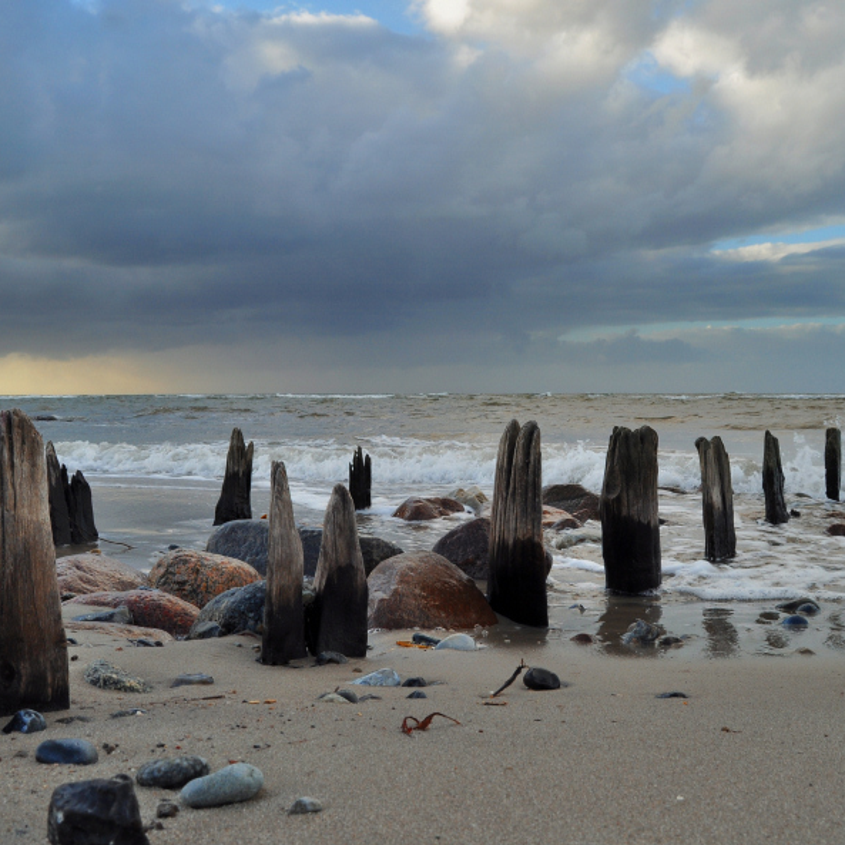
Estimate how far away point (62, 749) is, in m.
2.76
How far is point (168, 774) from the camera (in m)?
2.62
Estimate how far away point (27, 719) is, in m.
3.06
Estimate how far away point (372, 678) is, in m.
4.46
